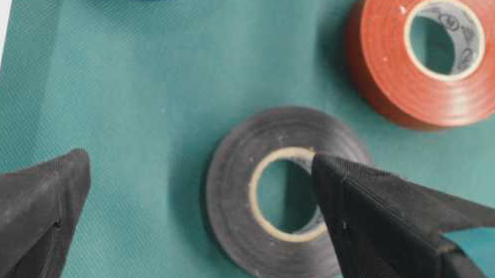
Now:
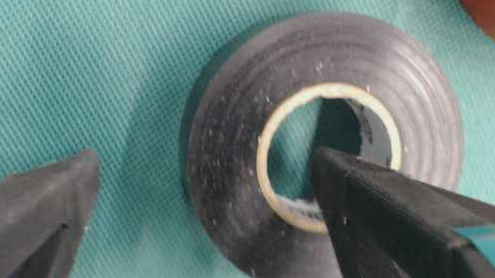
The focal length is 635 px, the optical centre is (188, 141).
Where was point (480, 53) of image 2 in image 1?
[384, 130]
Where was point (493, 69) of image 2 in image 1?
[395, 140]
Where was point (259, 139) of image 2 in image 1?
[249, 184]
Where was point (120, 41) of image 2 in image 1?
[157, 140]
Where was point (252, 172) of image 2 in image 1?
[248, 206]
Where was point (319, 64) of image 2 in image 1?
[280, 136]
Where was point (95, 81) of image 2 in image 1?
[143, 165]
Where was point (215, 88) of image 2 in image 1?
[218, 155]
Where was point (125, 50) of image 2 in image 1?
[160, 145]
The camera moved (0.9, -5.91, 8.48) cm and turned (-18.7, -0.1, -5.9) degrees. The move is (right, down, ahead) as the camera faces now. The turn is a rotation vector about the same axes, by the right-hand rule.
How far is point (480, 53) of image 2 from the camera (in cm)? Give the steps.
In image 1: (384, 130)
Lens distortion: small
Without the rotation = (384, 130) rotated by (18.7, 0.1, 5.9) degrees = (408, -64)
Disparity in y = -64 - 53 = -117 px
Pixels from centre = -64 - 141 = -205 px
Depth = (focal length * move down - pixels from centre * move ahead) / disparity = (635 * (-5.91) - (-205) * 8.48) / (-117) = (-3752.85 - (-1738.4)) / (-117) = -2014.45 / (-117) = 17.2 cm
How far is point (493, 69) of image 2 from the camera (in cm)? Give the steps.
In image 1: (395, 140)
Lens distortion: small
Without the rotation = (395, 140) rotated by (18.7, 0.1, 5.9) degrees = (417, -51)
Disparity in y = -51 - 69 = -120 px
Pixels from centre = -51 - 141 = -192 px
Depth = (focal length * move down - pixels from centre * move ahead) / disparity = (635 * (-5.91) - (-192) * 8.48) / (-120) = (-3752.85 - (-1628.16)) / (-120) = -2124.69 / (-120) = 17.7 cm
